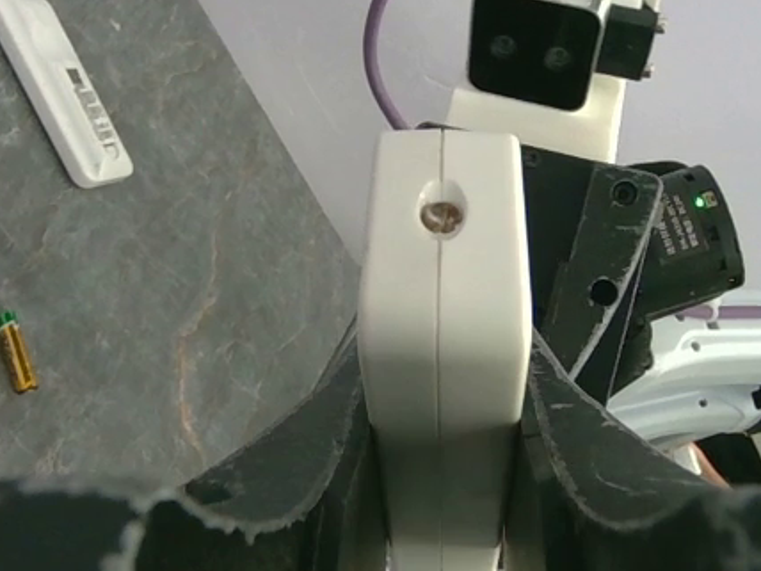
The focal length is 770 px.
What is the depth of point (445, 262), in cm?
9.5
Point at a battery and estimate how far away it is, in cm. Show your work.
Location: (13, 345)
Edges: (2, 314), (26, 390)
Size in the image = sqrt((26 - 2)^2 + (390 - 314)^2) = 80 px
Real size ≈ 4.2 cm
Depth = focal length * real size / size in the image = 770 * 4.2 / 80 = 40.4 cm
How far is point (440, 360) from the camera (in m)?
0.093
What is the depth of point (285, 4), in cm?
74.9
